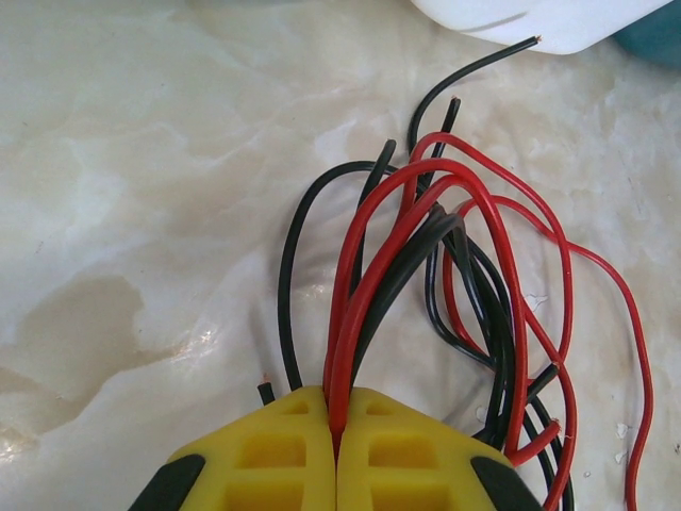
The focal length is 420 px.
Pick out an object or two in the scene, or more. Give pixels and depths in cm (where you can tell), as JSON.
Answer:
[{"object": "white tray", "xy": [553, 28], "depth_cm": 17.8}, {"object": "red cable", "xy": [365, 298]}]

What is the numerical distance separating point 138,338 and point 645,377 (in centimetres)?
21.4

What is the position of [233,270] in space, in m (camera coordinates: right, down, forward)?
(-0.028, 0.003, 0.115)

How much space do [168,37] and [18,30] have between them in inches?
1.42

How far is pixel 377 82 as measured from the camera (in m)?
0.157

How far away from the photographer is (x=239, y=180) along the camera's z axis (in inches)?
4.81

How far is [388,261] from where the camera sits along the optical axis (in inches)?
3.12

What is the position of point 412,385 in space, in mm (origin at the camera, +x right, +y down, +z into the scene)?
(25, 41, 135)

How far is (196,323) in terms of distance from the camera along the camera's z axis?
108 millimetres

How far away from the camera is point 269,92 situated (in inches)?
5.26

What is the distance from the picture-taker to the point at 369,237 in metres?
0.139

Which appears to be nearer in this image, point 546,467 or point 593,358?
point 546,467

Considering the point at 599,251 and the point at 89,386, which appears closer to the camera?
the point at 89,386

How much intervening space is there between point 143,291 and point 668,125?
32.8 cm

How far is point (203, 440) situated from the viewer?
6.9cm

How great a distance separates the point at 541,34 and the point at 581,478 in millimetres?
186

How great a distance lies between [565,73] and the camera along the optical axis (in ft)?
0.732

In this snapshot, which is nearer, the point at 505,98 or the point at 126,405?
the point at 126,405
